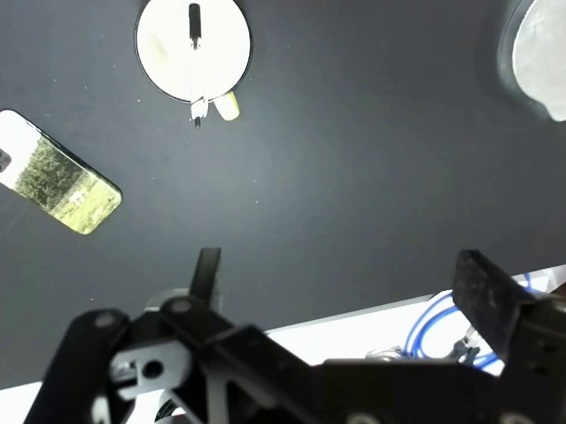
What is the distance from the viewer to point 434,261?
0.63 metres

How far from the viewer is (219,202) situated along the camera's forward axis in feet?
1.71

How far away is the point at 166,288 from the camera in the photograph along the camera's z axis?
571mm

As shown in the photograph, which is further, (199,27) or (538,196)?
(538,196)

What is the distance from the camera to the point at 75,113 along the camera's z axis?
0.44 meters

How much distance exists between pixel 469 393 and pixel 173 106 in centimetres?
42.5

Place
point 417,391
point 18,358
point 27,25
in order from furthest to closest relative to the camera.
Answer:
point 18,358 → point 27,25 → point 417,391

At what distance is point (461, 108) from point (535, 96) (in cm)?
7.7

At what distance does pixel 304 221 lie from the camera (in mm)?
558

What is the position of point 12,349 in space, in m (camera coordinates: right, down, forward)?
(-0.373, 0.190, 0.576)

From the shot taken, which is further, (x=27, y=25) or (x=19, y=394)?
(x=19, y=394)

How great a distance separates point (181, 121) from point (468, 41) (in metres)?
0.32

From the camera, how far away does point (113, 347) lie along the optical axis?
9.7 centimetres

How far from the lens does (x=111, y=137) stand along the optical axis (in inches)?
18.08

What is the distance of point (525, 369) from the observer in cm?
8.8

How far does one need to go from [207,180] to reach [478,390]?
44.0cm

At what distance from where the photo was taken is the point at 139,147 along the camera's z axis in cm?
47.0

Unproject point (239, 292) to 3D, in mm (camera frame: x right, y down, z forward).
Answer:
(-62, 112, 597)

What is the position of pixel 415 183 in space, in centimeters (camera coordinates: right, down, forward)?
(16.7, -3.6, 55.9)

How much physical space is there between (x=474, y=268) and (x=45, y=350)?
61.6cm

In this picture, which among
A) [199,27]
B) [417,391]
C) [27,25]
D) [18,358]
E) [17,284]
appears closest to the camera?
[417,391]

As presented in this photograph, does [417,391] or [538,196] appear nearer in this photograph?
[417,391]

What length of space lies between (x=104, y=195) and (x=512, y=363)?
0.47m
